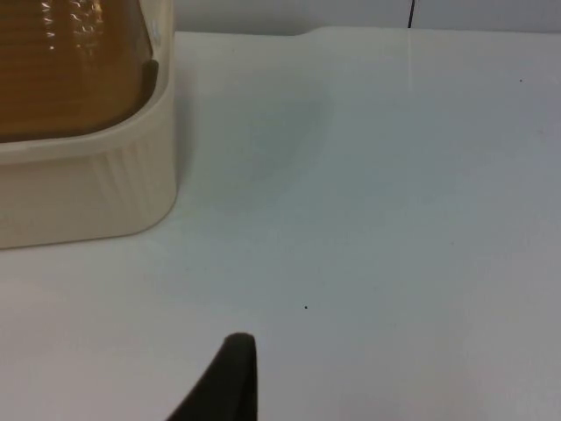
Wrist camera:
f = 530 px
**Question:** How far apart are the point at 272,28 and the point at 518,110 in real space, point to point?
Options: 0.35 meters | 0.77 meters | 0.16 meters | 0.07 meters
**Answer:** 0.35 meters

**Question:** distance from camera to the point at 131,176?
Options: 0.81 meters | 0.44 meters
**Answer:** 0.44 meters

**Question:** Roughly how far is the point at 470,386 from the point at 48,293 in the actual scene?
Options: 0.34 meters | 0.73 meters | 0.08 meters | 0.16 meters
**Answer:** 0.34 meters

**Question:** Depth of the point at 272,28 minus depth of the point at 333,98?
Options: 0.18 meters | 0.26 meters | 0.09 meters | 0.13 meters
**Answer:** 0.13 meters

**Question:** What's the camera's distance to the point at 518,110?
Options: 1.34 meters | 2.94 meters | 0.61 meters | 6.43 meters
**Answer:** 0.61 meters

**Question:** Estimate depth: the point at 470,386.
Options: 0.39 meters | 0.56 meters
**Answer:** 0.39 meters

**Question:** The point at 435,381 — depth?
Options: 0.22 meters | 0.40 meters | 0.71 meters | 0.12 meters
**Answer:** 0.40 meters

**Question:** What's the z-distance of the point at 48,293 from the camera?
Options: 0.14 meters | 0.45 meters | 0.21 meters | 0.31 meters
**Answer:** 0.45 meters

